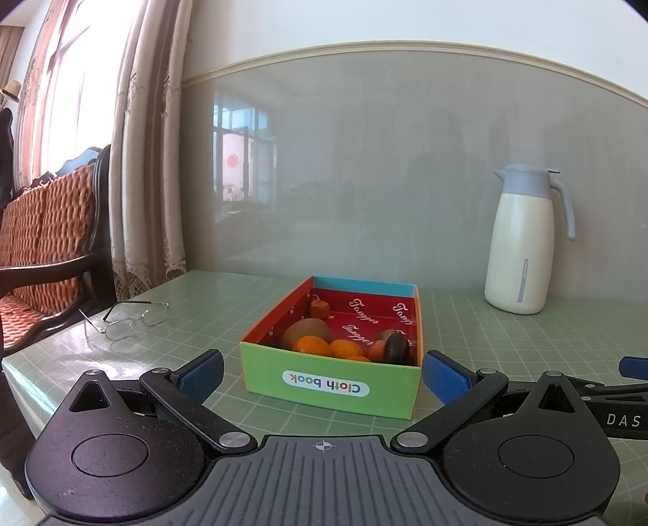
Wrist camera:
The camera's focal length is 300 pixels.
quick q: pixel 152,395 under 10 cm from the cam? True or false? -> True
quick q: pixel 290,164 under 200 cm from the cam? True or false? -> True
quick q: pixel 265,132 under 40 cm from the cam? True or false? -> False
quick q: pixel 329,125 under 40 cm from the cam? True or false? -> False
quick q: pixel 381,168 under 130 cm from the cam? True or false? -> True
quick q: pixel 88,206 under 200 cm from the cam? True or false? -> True
